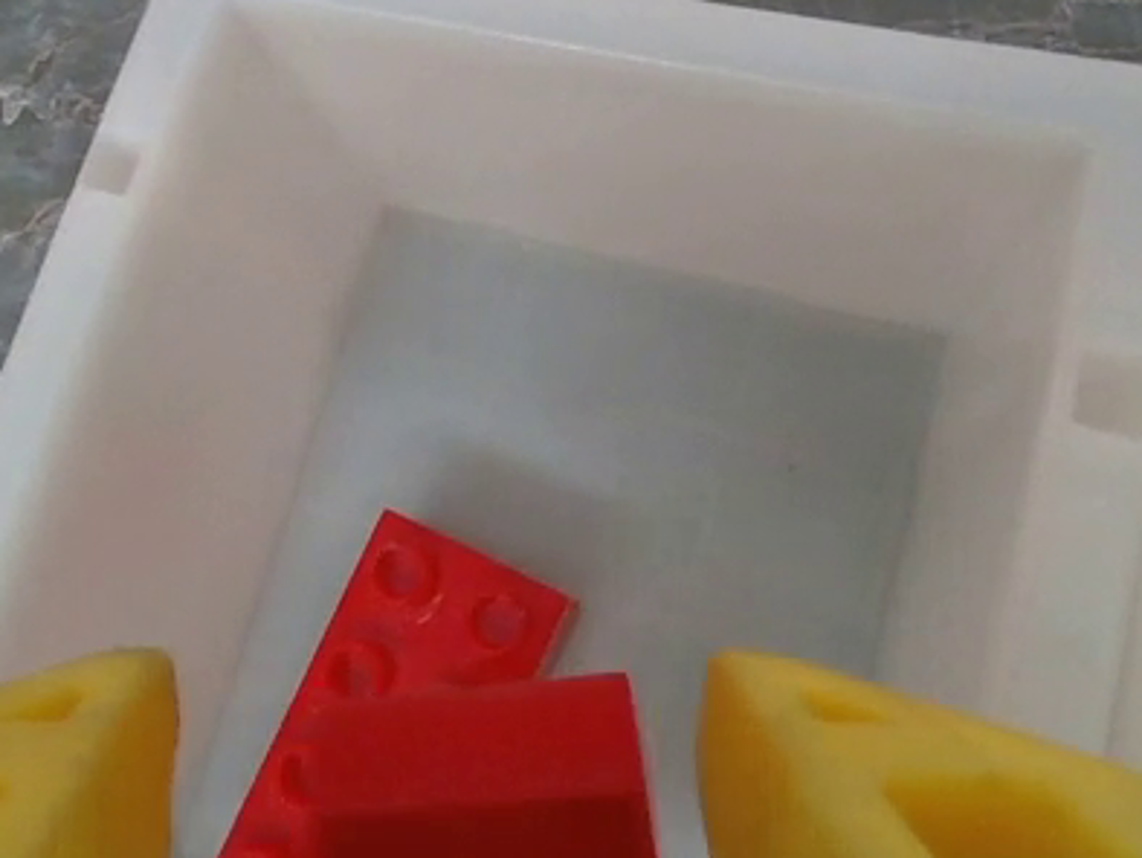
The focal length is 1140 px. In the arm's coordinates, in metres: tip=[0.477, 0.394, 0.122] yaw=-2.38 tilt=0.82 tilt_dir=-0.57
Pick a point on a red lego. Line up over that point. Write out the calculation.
Red lego: pixel (482, 836)
Where the gripper would land: (459, 702)
Offset right in the picture ≈ 0.002 m
Offset up in the picture ≈ -0.011 m
Picture right, in the arm's axes = (cos(yaw), sin(yaw)) = (cos(-2.38), sin(-2.38)) = (-0.724, -0.690)
Picture up, in the arm's axes = (-sin(yaw), cos(yaw)) = (0.690, -0.724)
Move = offset right × picture right + offset up × picture up = 0.002 × (-0.724, -0.690) + (-0.011) × (0.690, -0.724) = (-0.009, 0.007) m
Target = tip + move = (0.477, 0.394) + (-0.009, 0.007) = (0.468, 0.401) m
Distance to move = √((-0.009)² + 0.007²) = 0.011 m
Lined up already (within 0.02 m)? 0.011 < 0.02, so yes
